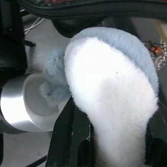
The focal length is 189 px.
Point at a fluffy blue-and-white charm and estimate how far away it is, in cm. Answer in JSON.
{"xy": [107, 95], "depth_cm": 6.4}
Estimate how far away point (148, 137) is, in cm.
6.3
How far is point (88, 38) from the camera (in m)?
0.07
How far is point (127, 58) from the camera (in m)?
0.07
